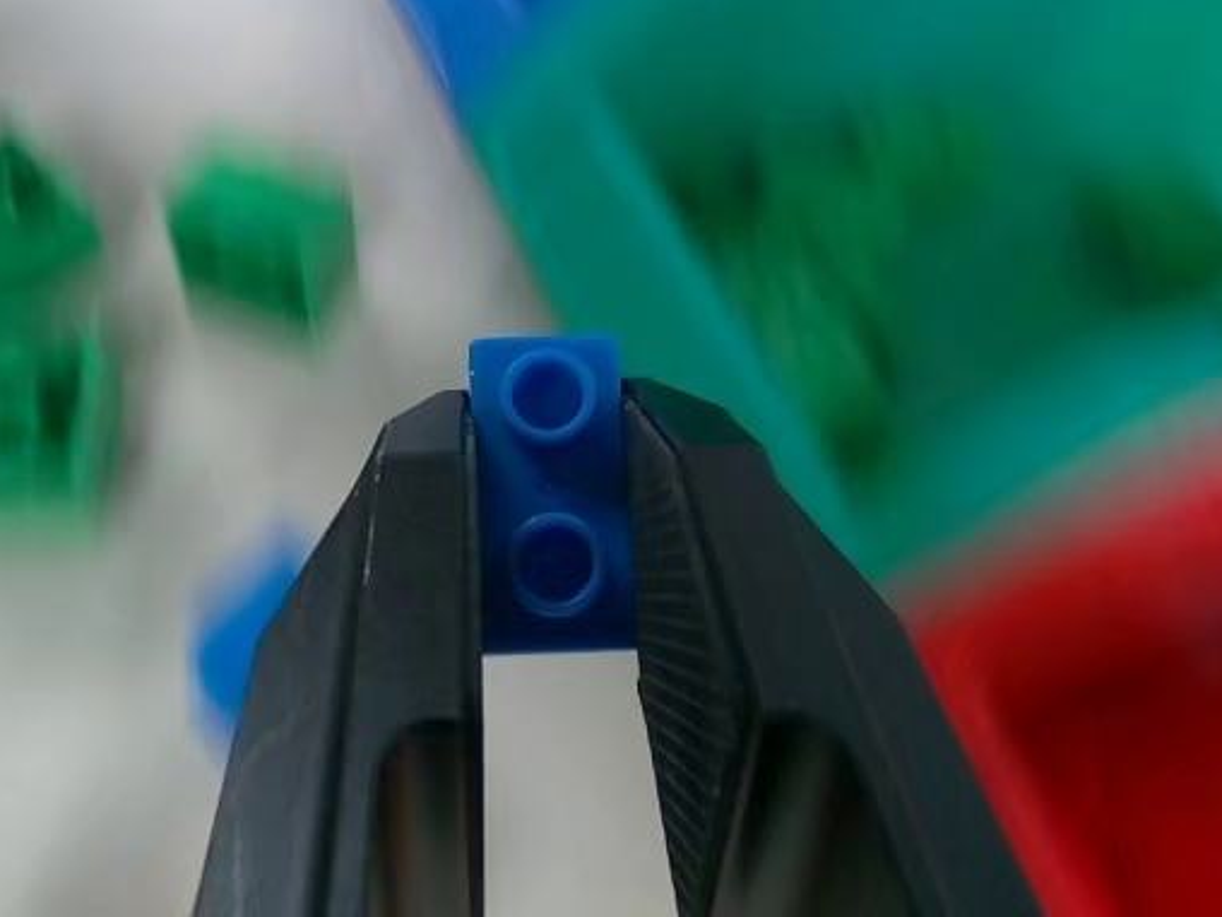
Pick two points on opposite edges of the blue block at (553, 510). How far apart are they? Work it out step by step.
Physical span ≈ 3.0 cm
Endpoints: (543, 337), (562, 649)
Span in the image = √((562 - 543)² + (649 - 337)²) = 313 px
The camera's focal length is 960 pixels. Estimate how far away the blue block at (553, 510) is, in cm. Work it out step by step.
Depth = focal length · physical span / span in the image = 960 · 3.0 / 313 = 9.2 cm
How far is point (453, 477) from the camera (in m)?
0.07
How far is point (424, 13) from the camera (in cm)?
22.7
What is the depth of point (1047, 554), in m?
0.13
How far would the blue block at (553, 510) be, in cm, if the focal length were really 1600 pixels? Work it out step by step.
Depth = focal length · physical span / span in the image = 1600 · 3.0 / 313 = 15.3 cm
